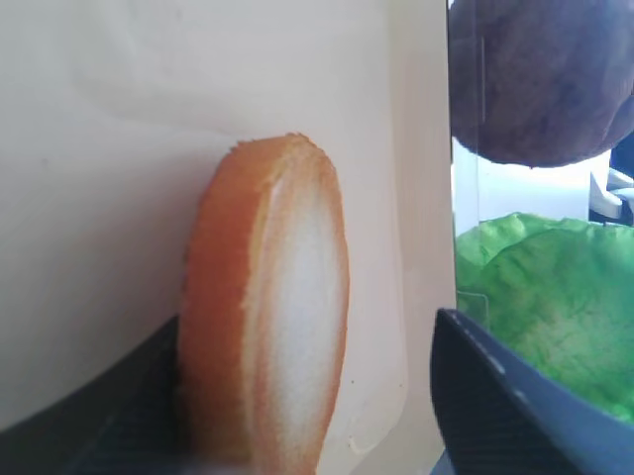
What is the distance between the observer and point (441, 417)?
0.111 metres

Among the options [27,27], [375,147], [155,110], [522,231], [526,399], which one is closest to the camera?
[526,399]

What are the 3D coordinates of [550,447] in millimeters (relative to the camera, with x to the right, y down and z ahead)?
(30, 31, 64)

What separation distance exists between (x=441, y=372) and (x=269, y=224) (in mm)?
54

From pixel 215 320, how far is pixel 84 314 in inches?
1.87

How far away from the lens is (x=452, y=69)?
221 millimetres

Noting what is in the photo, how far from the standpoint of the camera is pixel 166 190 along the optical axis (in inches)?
5.05

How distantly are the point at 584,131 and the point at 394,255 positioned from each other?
92mm

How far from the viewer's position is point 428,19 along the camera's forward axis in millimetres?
197

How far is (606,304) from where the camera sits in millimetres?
240

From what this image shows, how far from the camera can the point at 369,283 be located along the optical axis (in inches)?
8.08

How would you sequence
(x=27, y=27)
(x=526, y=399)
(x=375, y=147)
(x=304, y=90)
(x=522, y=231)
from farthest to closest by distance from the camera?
(x=522, y=231), (x=375, y=147), (x=304, y=90), (x=27, y=27), (x=526, y=399)

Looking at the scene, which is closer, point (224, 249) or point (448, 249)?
point (224, 249)

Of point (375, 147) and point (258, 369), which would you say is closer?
point (258, 369)

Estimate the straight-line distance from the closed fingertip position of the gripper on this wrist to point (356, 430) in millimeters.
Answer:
109

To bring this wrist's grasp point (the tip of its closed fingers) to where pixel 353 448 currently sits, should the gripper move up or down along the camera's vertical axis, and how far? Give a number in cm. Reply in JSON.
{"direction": "down", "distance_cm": 7.1}

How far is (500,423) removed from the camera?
0.080 m

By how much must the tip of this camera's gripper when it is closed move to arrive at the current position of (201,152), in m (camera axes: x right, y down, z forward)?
(-0.034, -0.045, 0.014)

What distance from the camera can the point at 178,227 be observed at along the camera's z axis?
5.21 inches

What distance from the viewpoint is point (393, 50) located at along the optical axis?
0.664 ft

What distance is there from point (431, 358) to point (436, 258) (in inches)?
4.25

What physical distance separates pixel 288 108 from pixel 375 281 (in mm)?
88

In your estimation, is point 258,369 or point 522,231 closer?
point 258,369

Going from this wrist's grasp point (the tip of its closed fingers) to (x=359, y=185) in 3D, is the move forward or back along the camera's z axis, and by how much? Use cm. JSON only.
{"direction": "forward", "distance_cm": 7.2}

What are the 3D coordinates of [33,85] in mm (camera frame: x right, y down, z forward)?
(-60, -27, 102)

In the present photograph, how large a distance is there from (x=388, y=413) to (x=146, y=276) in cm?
14.9

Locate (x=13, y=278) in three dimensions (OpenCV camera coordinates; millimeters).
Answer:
(-64, 13, 103)
